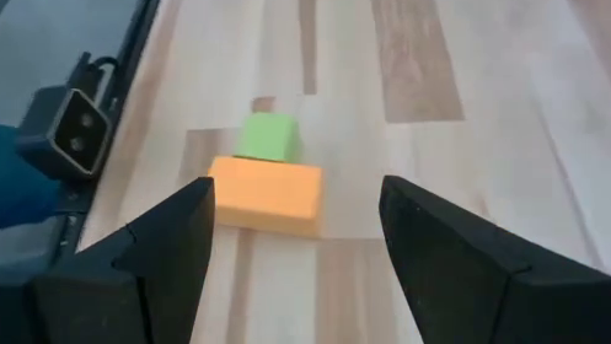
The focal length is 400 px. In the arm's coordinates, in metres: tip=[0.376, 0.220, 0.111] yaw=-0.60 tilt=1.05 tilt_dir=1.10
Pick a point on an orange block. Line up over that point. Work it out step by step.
Orange block: at (268, 195)
Spot straight below the gripper: (334, 306)
Offset right in the image ≈ -0.026 m
Offset up in the image ≈ 0.047 m
Image right, in the arm's axes = (cos(yaw), sin(yaw)) = (cos(-0.60), sin(-0.60)) = (0.825, -0.565)
Image up, in the arm's axes = (-sin(yaw), cos(yaw)) = (0.565, 0.825)
Move = offset right × image right + offset up × image up = -0.026 × (0.825, -0.565) + 0.047 × (0.565, 0.825) = (0.005, 0.053) m
Goal = tip + move = (0.376, 0.220) + (0.005, 0.053) = (0.381, 0.273) m
Distance to move = √(0.005² + 0.053²) = 0.053 m
Lined up before the move (within 0.02 m)? 0.053 ≥ 0.02, so no
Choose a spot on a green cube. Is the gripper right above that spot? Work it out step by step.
Green cube: at (268, 136)
Spot straight below the gripper: (334, 306)
Offset right in the image ≈ -0.025 m
Offset up in the image ≈ 0.082 m
Image right, in the arm's axes = (cos(yaw), sin(yaw)) = (cos(-0.60), sin(-0.60)) = (0.825, -0.565)
Image up, in the arm's axes = (-sin(yaw), cos(yaw)) = (0.565, 0.825)
Move = offset right × image right + offset up × image up = -0.025 × (0.825, -0.565) + 0.082 × (0.565, 0.825) = (0.026, 0.082) m
Goal = tip + move = (0.376, 0.220) + (0.026, 0.082) = (0.402, 0.302) m
Distance to move = √(0.026² + 0.082²) = 0.086 m
Lined up (within 0.02 m)? 0.086 ≥ 0.02, so no
